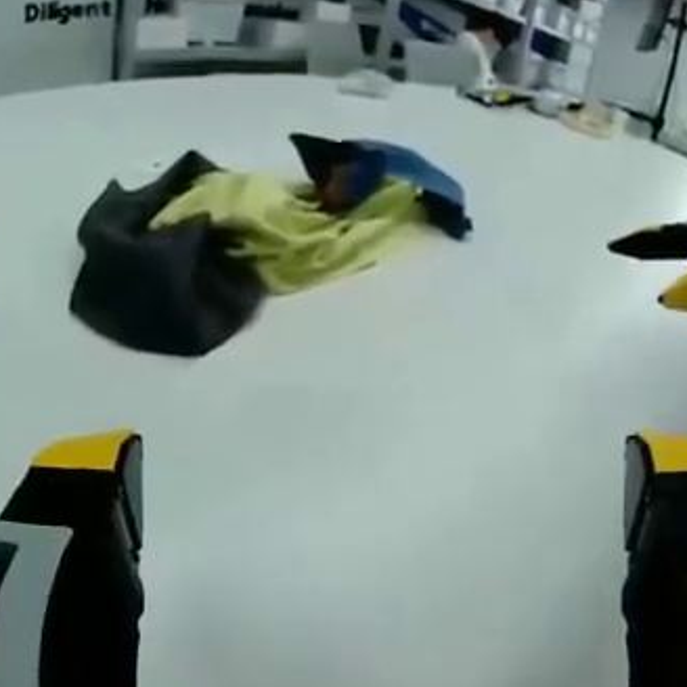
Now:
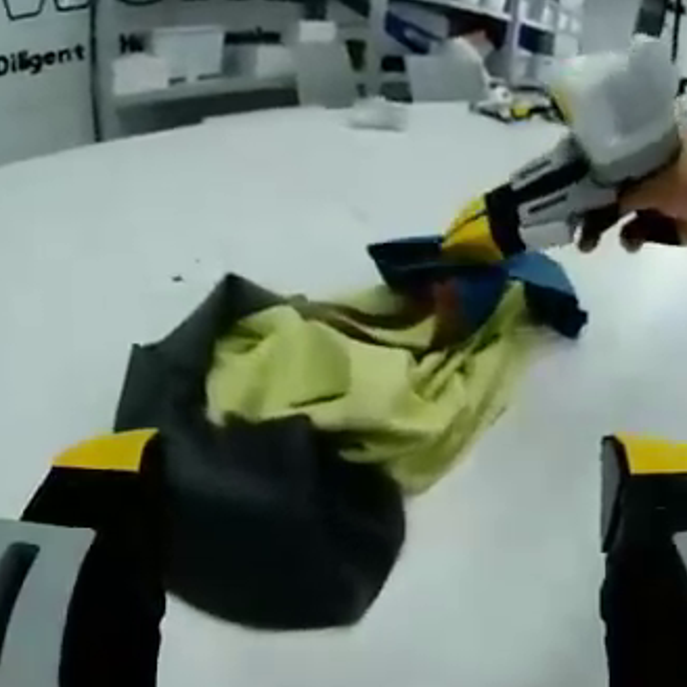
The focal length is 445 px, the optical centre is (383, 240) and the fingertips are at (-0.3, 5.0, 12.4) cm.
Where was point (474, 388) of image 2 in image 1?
[347, 236]
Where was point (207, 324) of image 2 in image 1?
[167, 180]
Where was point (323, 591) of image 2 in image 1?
[180, 324]
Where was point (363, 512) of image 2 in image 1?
[228, 282]
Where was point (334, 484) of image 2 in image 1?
[213, 261]
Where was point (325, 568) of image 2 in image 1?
[187, 311]
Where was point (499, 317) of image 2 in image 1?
[387, 201]
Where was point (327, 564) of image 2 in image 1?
[190, 308]
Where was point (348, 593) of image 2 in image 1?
[198, 327]
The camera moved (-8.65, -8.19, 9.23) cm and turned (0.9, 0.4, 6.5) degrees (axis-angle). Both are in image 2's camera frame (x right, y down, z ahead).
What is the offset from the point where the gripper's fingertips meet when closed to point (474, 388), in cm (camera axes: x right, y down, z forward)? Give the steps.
Same point in image 1: (347, 236)
Lens distortion: small
Without the rotation = (347, 236) rotated by (-0.9, -0.4, -6.5) degrees = (344, 247)
Parallax in y = 247 - 388 = -141 px
Pixels from centre = 247 - 240 = 7 px
Depth = (focal length × move down - pixels from centre × move ahead) / parallax = (445 × (-8.19) - 7 × 9.23) / (-141) = (-3644.55 - 64.61) / (-141) = -3709.16 / (-141) = 26.3 cm
Right of the camera ≈ 5.6 cm
Down from the camera ≈ 9.2 cm
From the fingertips = (right, down, depth) - fingertips = (5.6, 9.2, 26.3) - (-0.3, 5.0, 12.4) = (5.9, 4.2, 13.9) cm
Is that point where the fingertips would close? no
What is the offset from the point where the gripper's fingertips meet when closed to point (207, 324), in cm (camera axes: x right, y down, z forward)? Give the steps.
Same point in image 1: (167, 180)
Lens distortion: too large to triangulate
Estimated depth ≈ 27.5 cm
Right of the camera ≈ -11.6 cm
Down from the camera ≈ 5.5 cm
From the fingertips = (right, down, depth) - fingertips = (-11.6, 5.5, 27.5) - (-0.3, 5.0, 12.4) = (-11.3, 0.5, 15.1) cm
Is that point where the fingertips would close? no
